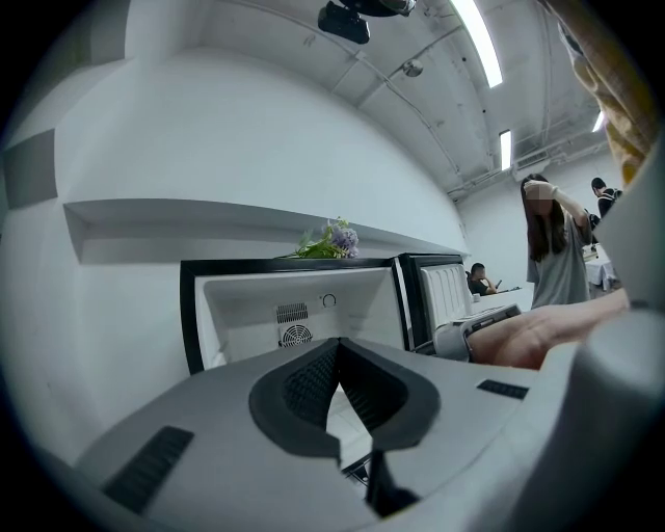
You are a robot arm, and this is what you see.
Operator: Is point 426,202 or is point 464,188 the farther one from the camera?
Robot: point 464,188
Operator: Which sits further from the lens, point 271,302 or point 277,389?
Robot: point 271,302
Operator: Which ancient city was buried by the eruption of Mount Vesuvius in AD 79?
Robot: Pompeii was buried by the eruption of Mount Vesuvius in AD 79.
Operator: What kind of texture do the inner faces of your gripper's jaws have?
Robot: The inner faces of the black jaws have a fine, bumpy, grid-like texture.
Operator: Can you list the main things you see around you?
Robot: I can see an open white fridge with black edges, purple flowers with green leaves, white walls, ceiling lights, a few people and part of a gripper.
Operator: ok so point 453,248 and the open fridge @ 301,313, which one is further away from the camera in this shot
Robot: point 453,248
Operator: Point 268,234 is how far from the camera?
Robot: 59.6cm
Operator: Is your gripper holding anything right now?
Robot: No, there is nothing held between the jaws of your gripper.
